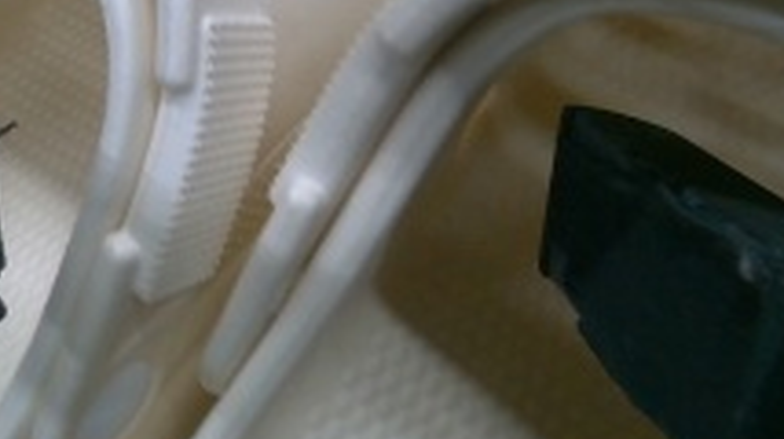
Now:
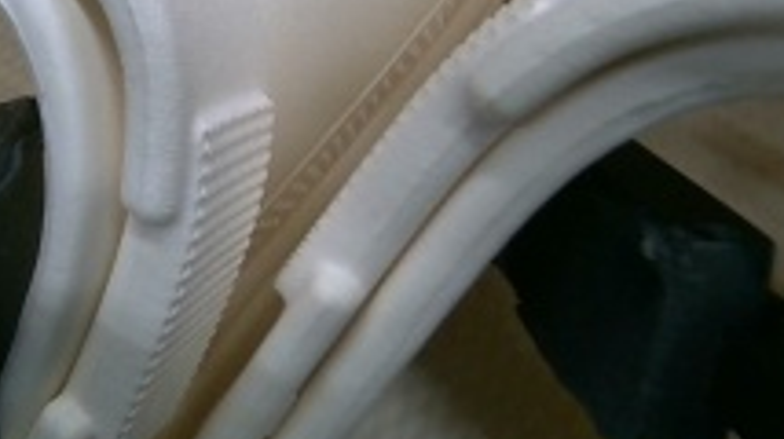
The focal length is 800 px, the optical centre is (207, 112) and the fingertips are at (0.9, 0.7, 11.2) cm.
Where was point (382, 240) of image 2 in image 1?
[338, 155]
